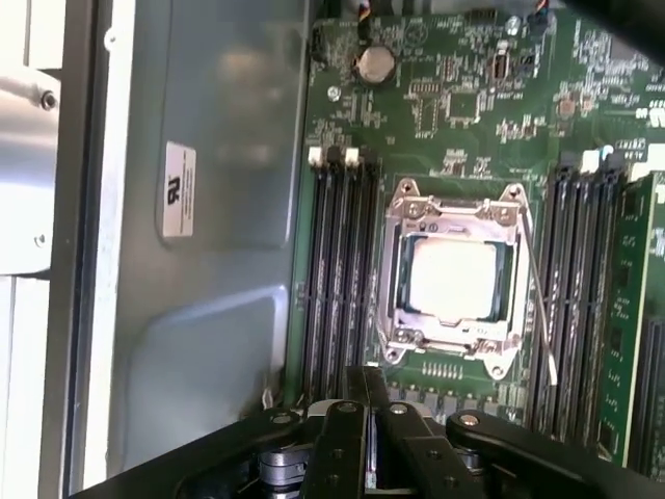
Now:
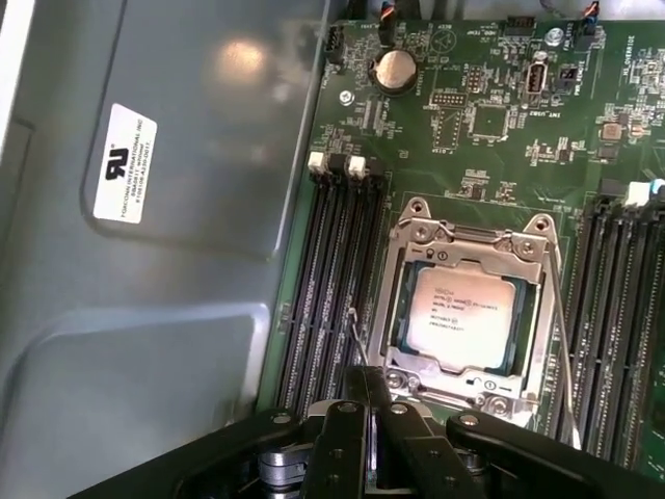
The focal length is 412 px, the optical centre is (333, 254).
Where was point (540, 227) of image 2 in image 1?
[513, 195]
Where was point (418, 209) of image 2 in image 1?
[408, 189]
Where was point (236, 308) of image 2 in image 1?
[259, 292]
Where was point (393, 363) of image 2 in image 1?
[400, 322]
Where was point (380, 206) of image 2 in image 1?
[375, 189]
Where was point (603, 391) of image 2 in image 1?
[572, 325]
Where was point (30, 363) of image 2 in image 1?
[136, 357]
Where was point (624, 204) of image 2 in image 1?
[580, 171]
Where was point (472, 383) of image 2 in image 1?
[467, 331]
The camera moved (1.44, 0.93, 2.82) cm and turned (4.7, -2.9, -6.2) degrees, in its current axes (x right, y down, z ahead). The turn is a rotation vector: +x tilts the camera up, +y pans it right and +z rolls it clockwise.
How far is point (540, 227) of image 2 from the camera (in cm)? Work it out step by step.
In image 1: (513, 195)
Lens distortion: small
Corrected for the turn = (513, 195) rotated by (-4.7, 2.9, 6.2) degrees = (541, 249)
Disparity in y = 249 − 227 = 22 px
Pixels from centre = 249 − 254 = -5 px
Depth = (focal length × move down − pixels from centre × move ahead) / disparity = (412 × 0.93 − (-5) × 2.82) / 22 = (383.16 − (-14.1)) / 22 = 397.26 / 22 = 18.1 cm
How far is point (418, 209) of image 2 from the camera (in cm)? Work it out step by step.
In image 1: (408, 189)
Lens distortion: small
Corrected for the turn = (408, 189) rotated by (-4.7, 2.9, 6.2) degrees = (434, 232)
Disparity in y = 232 − 209 = 23 px
Pixels from centre = 232 − 254 = -22 px
Depth = (focal length × move down − pixels from centre × move ahead) / disparity = (412 × 0.93 − (-22) × 2.82) / 23 = (383.16 − (-62.04)) / 23 = 445.2 / 23 = 19.4 cm
